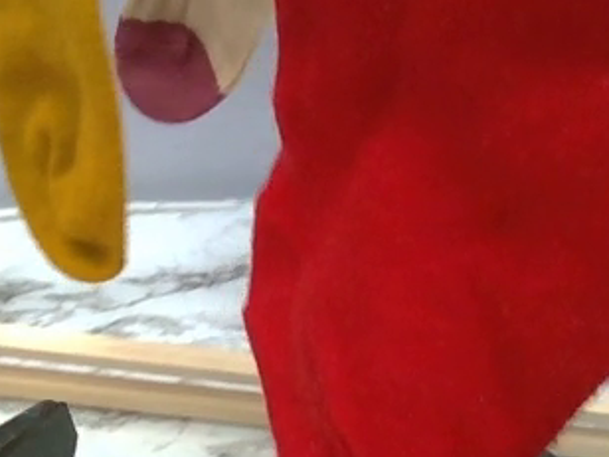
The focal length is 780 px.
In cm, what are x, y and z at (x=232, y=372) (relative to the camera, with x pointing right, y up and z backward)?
(-3.4, -6.9, -36.4)

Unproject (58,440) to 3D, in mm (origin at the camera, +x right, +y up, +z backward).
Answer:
(-45, -38, -137)

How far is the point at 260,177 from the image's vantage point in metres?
0.579

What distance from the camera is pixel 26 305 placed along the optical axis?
450 mm

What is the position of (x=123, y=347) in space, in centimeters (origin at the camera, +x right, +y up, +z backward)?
(-8.7, -5.7, -36.9)

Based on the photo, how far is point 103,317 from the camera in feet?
1.477

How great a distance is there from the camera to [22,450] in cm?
11.8

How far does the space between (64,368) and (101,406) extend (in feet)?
0.094

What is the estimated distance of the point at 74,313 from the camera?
449 millimetres

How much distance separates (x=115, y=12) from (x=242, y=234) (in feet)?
0.526

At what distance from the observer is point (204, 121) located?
54.2 centimetres

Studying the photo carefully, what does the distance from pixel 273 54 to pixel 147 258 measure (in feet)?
0.521

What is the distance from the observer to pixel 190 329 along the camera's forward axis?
0.450 meters

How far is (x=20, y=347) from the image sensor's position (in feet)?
1.187

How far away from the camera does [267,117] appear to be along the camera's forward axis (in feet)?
1.819
